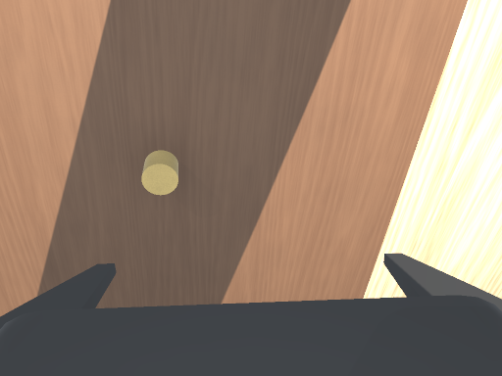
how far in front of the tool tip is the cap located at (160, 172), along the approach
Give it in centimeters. Looks like 10.5cm.
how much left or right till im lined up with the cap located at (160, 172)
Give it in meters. 0.055m left, roughly.
